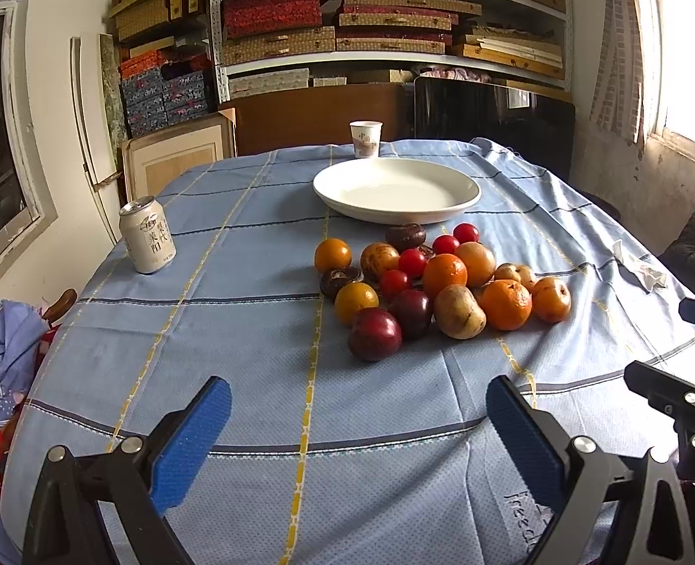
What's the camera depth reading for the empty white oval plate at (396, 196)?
48.3 centimetres
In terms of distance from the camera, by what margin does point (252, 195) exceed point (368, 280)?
21.4 centimetres
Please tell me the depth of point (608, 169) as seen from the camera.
116.5 centimetres
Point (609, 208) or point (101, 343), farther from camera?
Point (609, 208)
